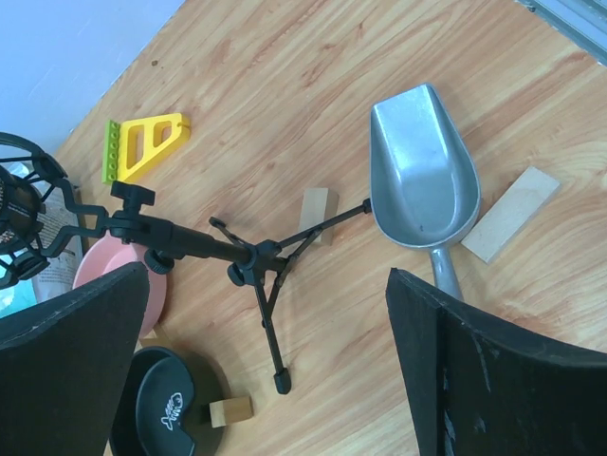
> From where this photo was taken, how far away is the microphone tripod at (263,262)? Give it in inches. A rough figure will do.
14
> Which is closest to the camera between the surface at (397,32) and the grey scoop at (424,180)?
grey scoop at (424,180)
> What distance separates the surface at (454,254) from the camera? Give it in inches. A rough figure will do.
13
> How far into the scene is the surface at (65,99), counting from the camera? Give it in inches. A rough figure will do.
24
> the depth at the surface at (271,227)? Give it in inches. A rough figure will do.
17
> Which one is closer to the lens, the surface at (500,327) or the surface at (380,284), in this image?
surface at (500,327)
